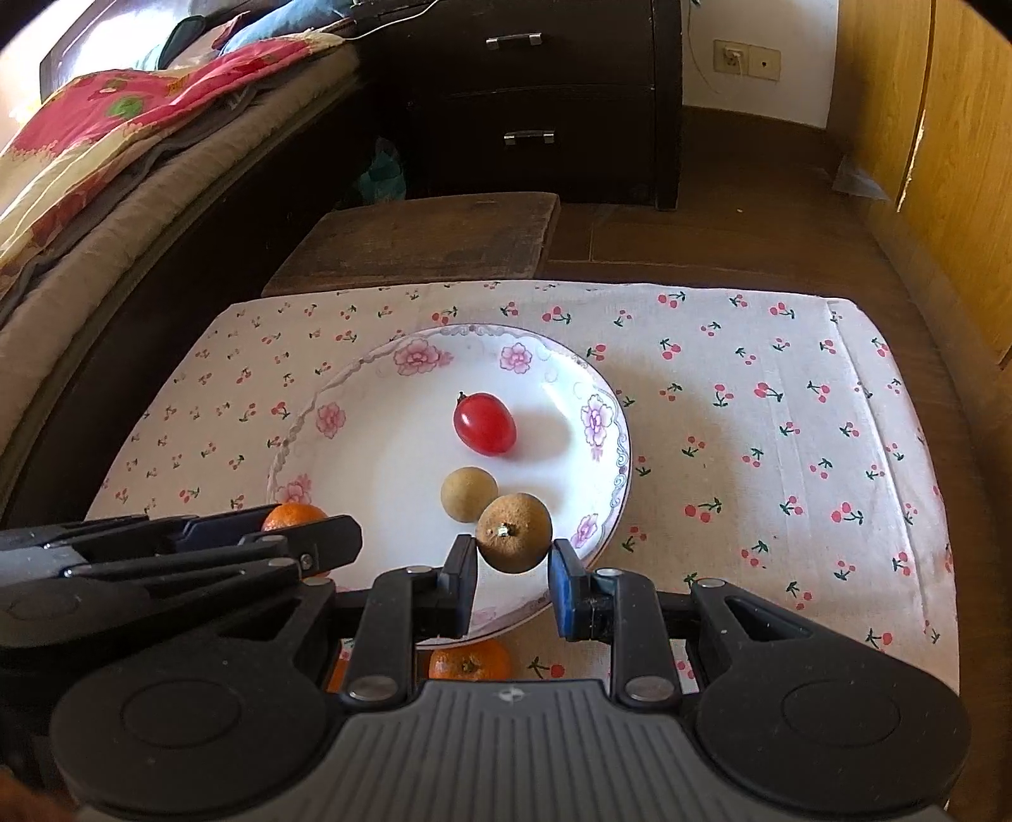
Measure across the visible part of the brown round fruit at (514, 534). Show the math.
Real size ≈ 2.3 cm
Opposite edges: (505, 496), (524, 571)
Apparent size = √((524 - 505)² + (571 - 496)²) = 77 px
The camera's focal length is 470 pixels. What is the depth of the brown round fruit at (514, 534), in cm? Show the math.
Distance = focal length · real size / apparent size = 470 · 2.3 / 77 = 14.0 cm
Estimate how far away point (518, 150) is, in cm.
75.2
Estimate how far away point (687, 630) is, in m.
0.09
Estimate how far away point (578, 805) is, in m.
0.04
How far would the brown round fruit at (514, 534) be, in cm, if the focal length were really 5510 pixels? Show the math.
Distance = focal length · real size / apparent size = 5510 · 2.3 / 77 = 164.6 cm
